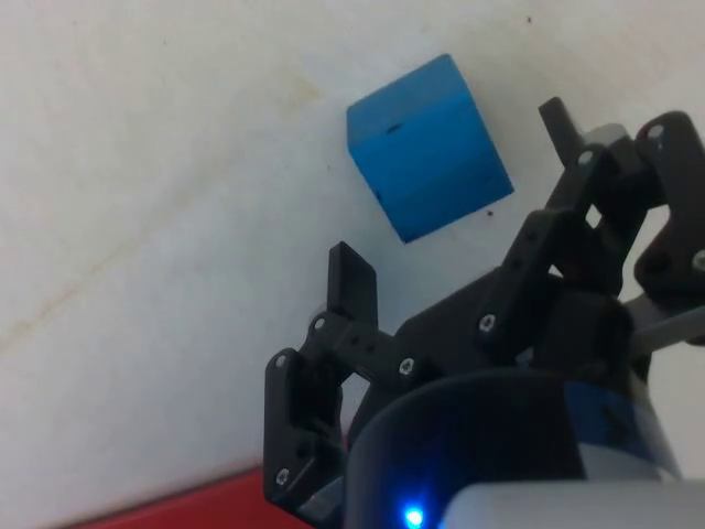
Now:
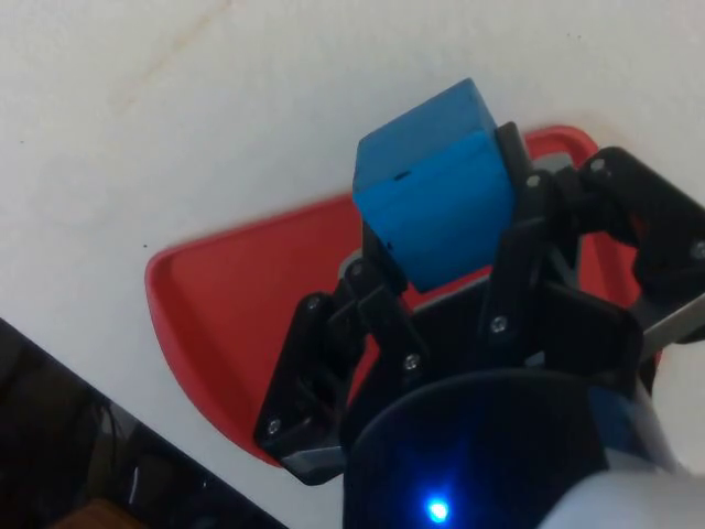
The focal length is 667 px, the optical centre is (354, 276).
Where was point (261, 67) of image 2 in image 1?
[100, 366]
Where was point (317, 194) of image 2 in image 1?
[188, 476]
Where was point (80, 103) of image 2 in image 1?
out of view
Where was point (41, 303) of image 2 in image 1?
out of view
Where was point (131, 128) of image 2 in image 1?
out of view
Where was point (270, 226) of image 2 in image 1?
[137, 510]
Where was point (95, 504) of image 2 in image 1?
out of view
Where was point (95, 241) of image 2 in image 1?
out of view
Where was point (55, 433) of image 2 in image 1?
out of view
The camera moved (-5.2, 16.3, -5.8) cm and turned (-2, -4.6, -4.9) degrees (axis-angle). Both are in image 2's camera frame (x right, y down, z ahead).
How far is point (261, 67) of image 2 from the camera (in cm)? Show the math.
Same point in image 1: (100, 366)
Lens distortion: small
Without the rotation = (100, 366) rotated by (2, 4.6, 4.9) degrees = (155, 321)
Disparity in y = 321 - 67 = 254 px
Pixels from centre = 321 - 276 = 45 px
Depth = (focal length · move down - pixels from centre · move ahead) / disparity = (667 · 16.3 - 45 · (-5.8)) / 254 = (10872.1 - (-261)) / 254 = 11133.1 / 254 = 43.8 cm
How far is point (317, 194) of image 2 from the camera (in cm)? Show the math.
Same point in image 1: (188, 476)
Lens distortion: small
Without the rotation = (188, 476) rotated by (2, 4.6, 4.9) degrees = (230, 435)
Disparity in y = 435 - 194 = 241 px
Pixels from centre = 435 - 276 = 159 px
Depth = (focal length · move down - pixels from centre · move ahead) / disparity = (667 · 16.3 - 159 · (-5.8)) / 241 = (10872.1 - (-922.2)) / 241 = 11794.3 / 241 = 48.9 cm
